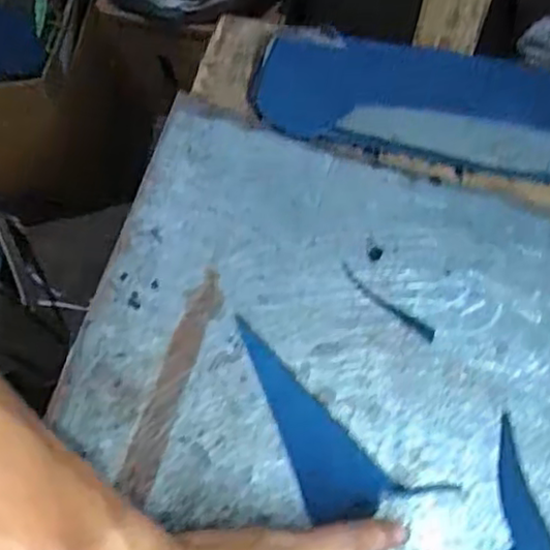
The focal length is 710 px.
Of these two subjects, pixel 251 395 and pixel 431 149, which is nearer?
pixel 251 395

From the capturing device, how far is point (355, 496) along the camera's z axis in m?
0.338

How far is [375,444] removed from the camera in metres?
0.351

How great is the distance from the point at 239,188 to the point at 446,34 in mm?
160

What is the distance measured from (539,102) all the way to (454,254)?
108 mm

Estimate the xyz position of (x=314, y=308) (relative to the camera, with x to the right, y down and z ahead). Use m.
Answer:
(0.021, 0.018, 0.379)

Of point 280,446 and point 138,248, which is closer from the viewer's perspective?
point 280,446

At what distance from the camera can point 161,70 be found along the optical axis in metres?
1.328

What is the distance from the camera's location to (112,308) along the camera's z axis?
37.8cm

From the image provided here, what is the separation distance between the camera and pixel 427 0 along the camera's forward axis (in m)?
0.417

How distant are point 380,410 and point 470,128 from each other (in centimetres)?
17.6

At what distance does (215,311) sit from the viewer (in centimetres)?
37.7

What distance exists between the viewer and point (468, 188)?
40.5 centimetres

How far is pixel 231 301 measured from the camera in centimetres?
37.8

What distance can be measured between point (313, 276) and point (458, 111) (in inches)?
5.31

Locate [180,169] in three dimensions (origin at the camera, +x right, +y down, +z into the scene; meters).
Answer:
(-0.053, -0.060, 0.407)

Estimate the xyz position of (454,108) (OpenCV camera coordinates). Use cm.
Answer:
(10.6, -9.9, 41.8)

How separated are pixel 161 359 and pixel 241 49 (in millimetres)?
205

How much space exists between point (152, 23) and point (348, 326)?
3.434 feet

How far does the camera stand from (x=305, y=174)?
15.83 inches

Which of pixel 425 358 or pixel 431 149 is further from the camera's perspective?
pixel 431 149
